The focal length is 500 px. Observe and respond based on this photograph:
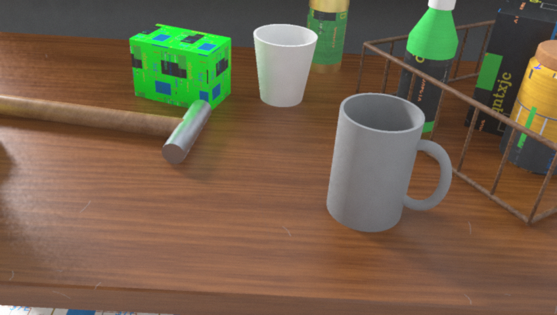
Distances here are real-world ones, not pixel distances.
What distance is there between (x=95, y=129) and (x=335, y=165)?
314 mm

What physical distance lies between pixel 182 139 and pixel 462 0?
2.338 ft

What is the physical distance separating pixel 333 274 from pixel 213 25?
0.73 metres

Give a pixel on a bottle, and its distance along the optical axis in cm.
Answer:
(429, 58), 60.2 cm

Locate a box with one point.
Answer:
(180, 65)

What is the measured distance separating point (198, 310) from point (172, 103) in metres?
0.34

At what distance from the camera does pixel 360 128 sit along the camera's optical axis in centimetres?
43.3

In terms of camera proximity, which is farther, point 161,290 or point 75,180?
point 75,180

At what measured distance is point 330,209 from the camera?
0.50 meters

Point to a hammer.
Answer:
[117, 121]

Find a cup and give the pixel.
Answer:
(283, 62)

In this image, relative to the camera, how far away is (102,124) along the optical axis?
0.60m

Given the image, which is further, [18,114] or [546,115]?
[18,114]

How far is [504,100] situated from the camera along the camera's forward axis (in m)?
0.64

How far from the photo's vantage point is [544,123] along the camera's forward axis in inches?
21.78

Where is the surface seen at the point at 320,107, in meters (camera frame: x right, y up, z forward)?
(0.058, 0.070, 0.701)

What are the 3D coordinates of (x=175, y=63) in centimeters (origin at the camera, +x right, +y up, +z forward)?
(-13.2, 12.1, 64.5)

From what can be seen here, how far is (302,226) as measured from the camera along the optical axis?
488 mm

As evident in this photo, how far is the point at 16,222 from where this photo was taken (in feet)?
1.54

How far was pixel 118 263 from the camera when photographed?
43.4 centimetres

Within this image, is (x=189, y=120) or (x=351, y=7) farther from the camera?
(x=351, y=7)
